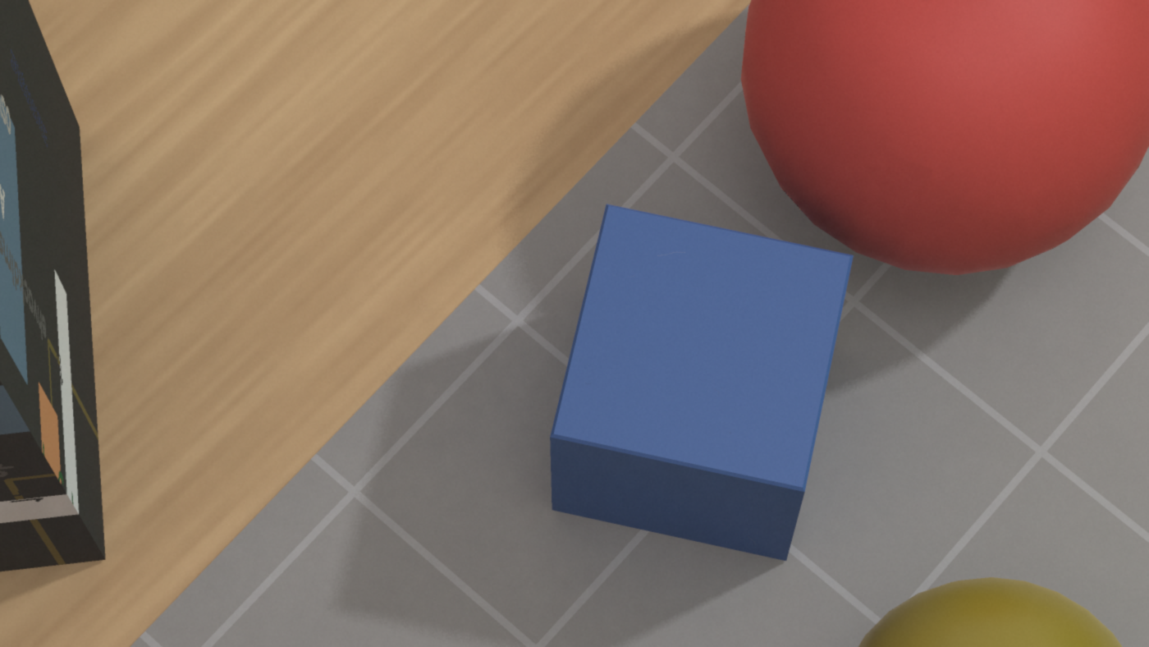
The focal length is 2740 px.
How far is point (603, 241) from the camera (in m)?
0.502
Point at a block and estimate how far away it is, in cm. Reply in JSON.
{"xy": [697, 381], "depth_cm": 49.3}
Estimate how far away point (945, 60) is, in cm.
48.7
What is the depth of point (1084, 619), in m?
0.478
